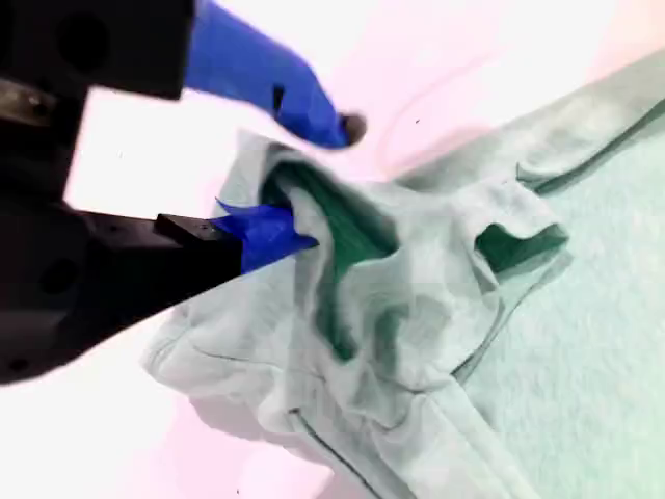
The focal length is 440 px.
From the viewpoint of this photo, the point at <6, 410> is 30.0 centimeters away.
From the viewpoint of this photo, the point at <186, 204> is 27.5 centimeters away.
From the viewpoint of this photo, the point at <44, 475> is 24.6 centimeters away.
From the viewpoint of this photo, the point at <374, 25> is 23.4 centimeters away.
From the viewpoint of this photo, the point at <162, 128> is 34.0 centimeters away.
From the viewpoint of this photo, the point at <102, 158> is 38.5 centimeters away.
